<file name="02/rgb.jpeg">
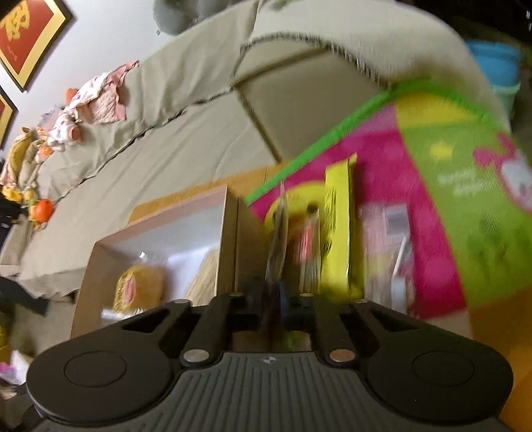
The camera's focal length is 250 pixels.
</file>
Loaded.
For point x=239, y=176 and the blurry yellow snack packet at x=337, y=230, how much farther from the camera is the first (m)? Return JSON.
{"value_m": 0.132}
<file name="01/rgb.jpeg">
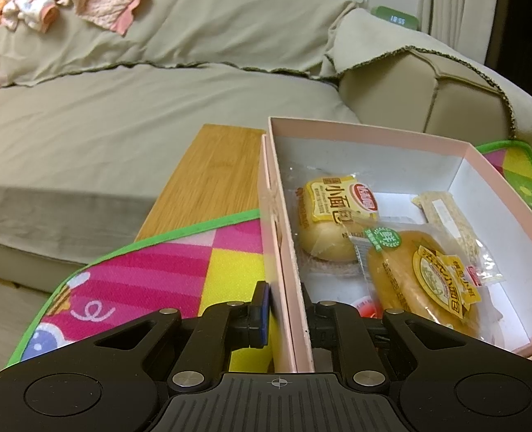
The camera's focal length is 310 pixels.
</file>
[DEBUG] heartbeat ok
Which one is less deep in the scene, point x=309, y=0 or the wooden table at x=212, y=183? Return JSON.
{"value": "wooden table at x=212, y=183"}
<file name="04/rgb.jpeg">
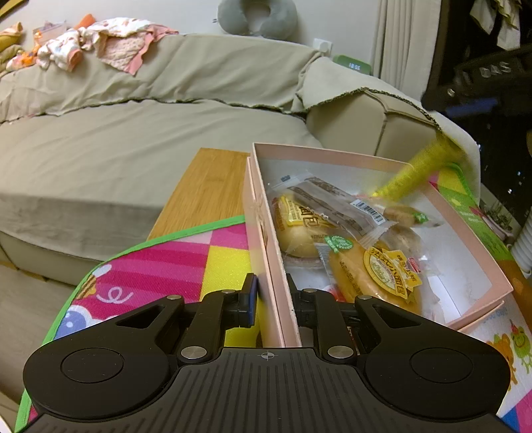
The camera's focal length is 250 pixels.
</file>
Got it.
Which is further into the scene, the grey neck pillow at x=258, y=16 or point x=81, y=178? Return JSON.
{"value": "grey neck pillow at x=258, y=16"}
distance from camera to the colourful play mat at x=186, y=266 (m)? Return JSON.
{"value_m": 0.187}
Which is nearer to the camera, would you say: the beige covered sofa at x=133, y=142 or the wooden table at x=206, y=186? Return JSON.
{"value": "wooden table"}
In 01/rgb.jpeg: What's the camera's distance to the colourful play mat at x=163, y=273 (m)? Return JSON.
{"value_m": 0.185}
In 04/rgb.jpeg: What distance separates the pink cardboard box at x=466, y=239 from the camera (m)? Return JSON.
{"value_m": 0.184}
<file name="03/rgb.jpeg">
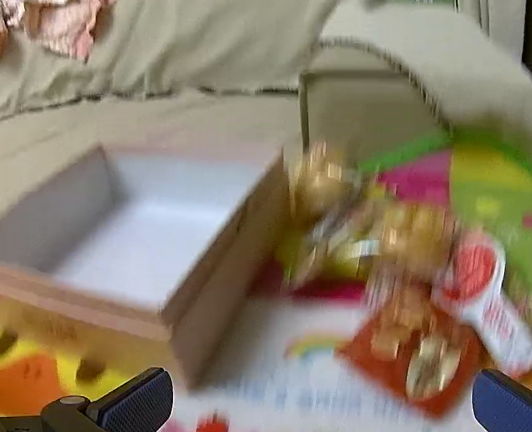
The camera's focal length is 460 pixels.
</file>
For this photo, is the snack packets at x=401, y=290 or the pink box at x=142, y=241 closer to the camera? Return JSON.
{"value": "snack packets"}
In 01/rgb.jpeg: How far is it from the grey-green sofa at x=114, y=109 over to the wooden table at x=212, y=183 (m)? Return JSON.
{"value_m": 0.426}
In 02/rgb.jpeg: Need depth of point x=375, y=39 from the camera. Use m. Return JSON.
{"value_m": 0.164}
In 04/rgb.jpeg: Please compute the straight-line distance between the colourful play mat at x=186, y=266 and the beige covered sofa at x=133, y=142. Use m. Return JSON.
{"value_m": 0.465}
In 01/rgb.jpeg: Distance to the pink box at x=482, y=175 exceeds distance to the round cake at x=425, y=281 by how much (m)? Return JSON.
{"value_m": 0.086}
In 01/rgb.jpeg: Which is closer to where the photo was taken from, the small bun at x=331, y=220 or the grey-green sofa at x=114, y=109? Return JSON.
{"value": "small bun"}
